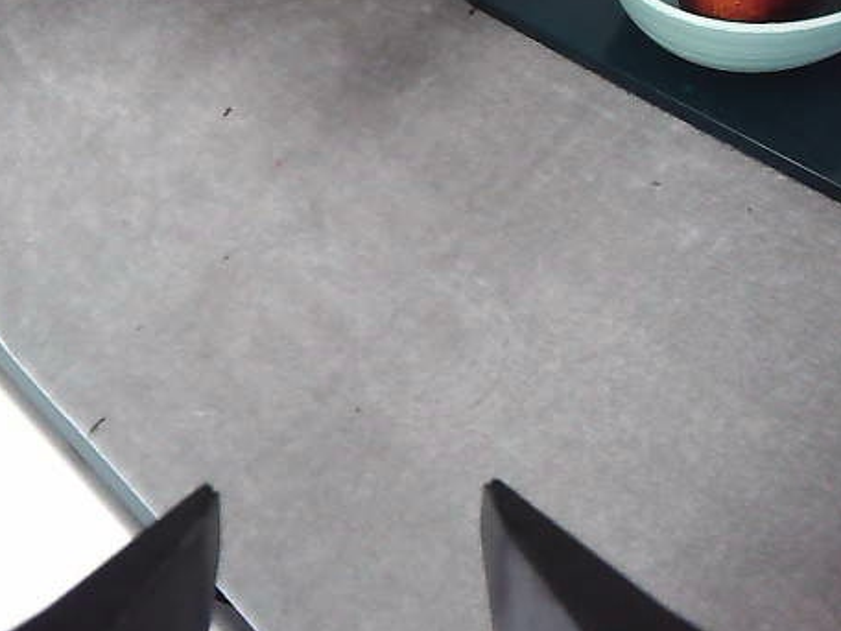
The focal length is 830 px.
Pulling the dark tray at [838, 120] to centre it in the picture: is the trailing edge its right or left side?

Right

Suppose the image is mirrored so that its top and bottom trade places. Is the dark tray at [838, 120] then on the left or right side?

Right

